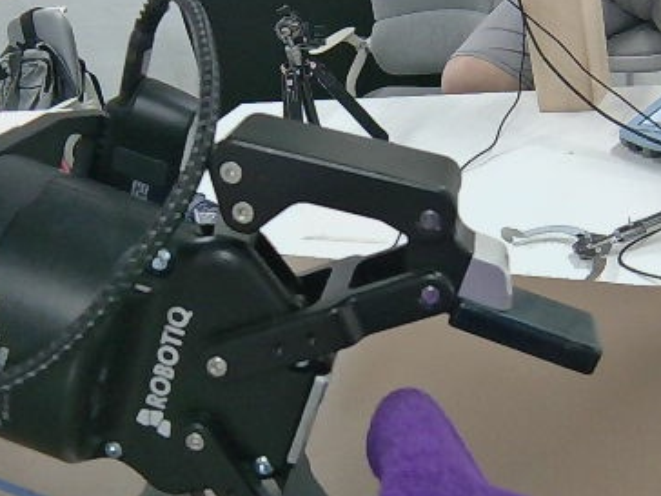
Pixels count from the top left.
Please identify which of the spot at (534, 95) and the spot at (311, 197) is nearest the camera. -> The spot at (311, 197)
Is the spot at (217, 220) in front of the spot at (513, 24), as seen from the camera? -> Yes
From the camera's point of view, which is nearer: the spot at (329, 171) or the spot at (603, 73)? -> The spot at (329, 171)
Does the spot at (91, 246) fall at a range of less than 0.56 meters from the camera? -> Yes
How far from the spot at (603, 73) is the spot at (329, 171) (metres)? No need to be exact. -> 1.28 meters
